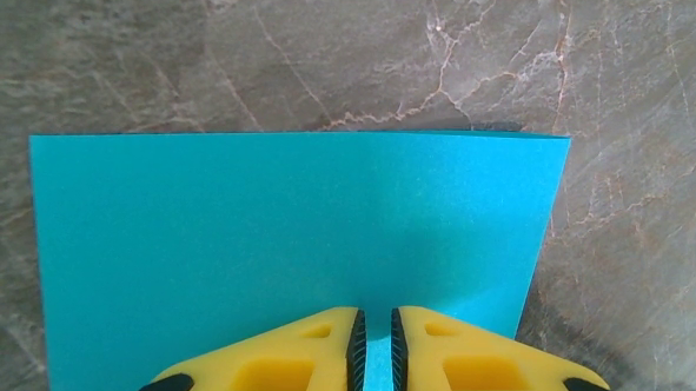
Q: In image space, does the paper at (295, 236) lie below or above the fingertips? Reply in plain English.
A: In the picture, the paper at (295, 236) is above the fingertips.
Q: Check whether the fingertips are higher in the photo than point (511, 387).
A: Yes.
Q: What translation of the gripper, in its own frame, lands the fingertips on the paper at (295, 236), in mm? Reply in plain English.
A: Should be 14 millimetres left, 25 millimetres up and 5 millimetres back.
